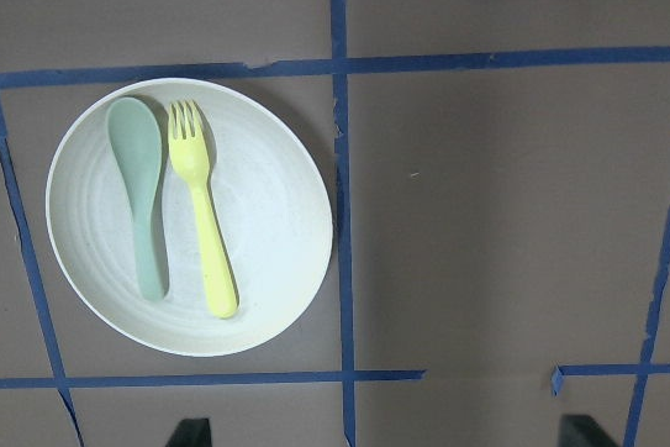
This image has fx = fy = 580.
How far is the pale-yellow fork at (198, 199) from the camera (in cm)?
41.6
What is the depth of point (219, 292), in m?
0.430
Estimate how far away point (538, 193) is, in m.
0.413
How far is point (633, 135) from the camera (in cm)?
39.7
